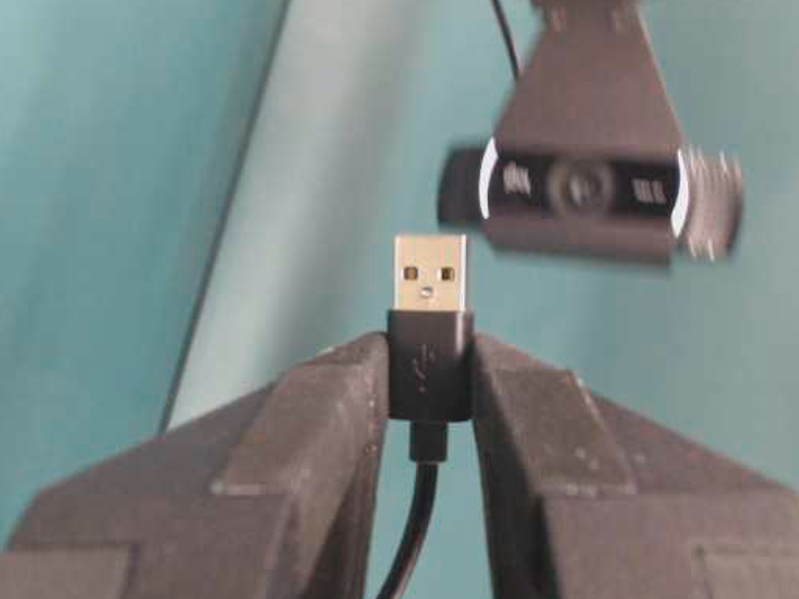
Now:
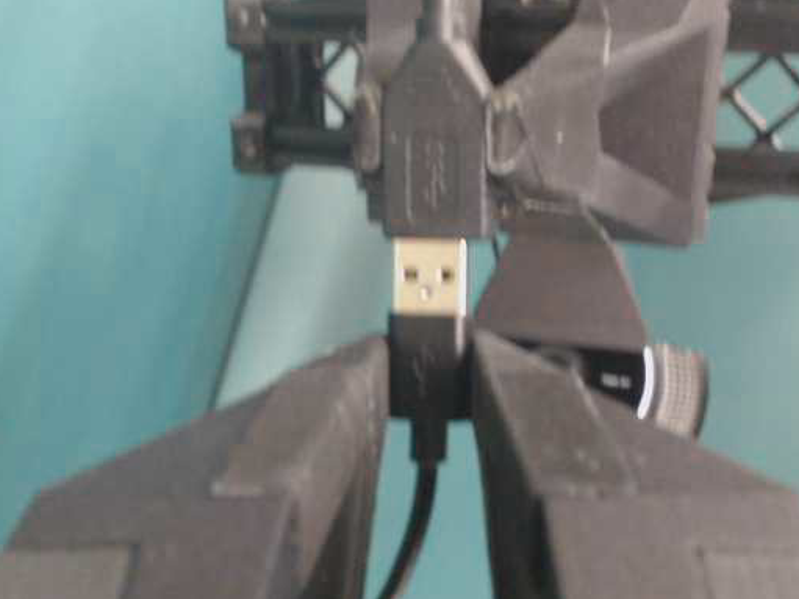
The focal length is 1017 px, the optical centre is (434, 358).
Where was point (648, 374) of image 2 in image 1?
[682, 182]
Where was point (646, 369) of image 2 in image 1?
[680, 177]
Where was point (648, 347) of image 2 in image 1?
[682, 157]
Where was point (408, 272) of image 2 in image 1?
moved
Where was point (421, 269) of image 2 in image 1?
moved
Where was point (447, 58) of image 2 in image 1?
out of view
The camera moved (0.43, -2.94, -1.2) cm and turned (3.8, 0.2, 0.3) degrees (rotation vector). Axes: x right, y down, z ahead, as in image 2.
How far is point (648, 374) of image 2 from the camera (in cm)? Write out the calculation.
In image 1: (682, 182)
Lens distortion: small
Without the rotation = (682, 182) rotated by (-3.8, -0.2, -0.3) degrees = (675, 250)
Shift in y = 250 − 374 = -124 px
Pixels from centre = 250 − 358 = -108 px
Depth = (focal length × move down − pixels from centre × move ahead) / shift = (1017 × (-2.94) − (-108) × (-1.2)) / (-124) = (-2989.98 − 129.6) / (-124) = -3119.58 / (-124) = 25.2 cm
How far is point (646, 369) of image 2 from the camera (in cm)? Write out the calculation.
In image 1: (680, 177)
Lens distortion: small
Without the rotation = (680, 177) rotated by (-3.8, -0.2, -0.3) degrees = (673, 245)
Shift in y = 245 − 369 = -124 px
Pixels from centre = 245 − 358 = -113 px
Depth = (focal length × move down − pixels from centre × move ahead) / shift = (1017 × (-2.94) − (-113) × (-1.2)) / (-124) = (-2989.98 − 135.6) / (-124) = -3125.58 / (-124) = 25.2 cm
